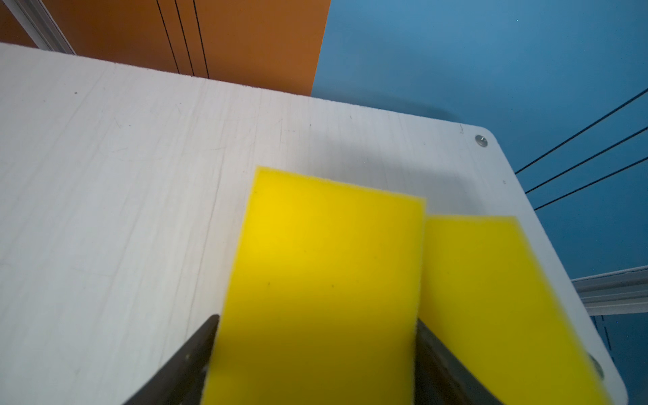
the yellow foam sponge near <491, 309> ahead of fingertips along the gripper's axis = 7 mm
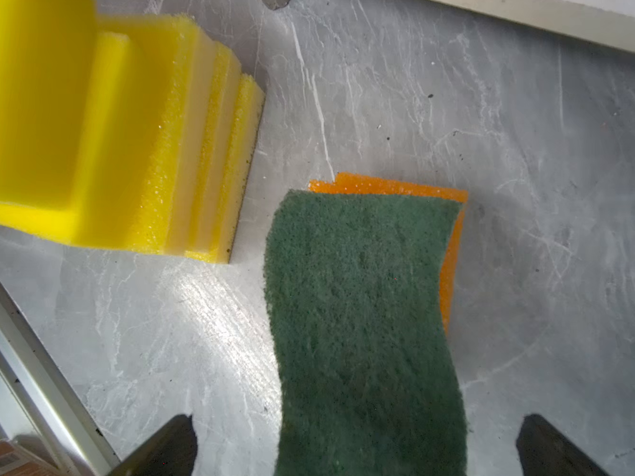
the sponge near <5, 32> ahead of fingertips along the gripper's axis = 63 mm
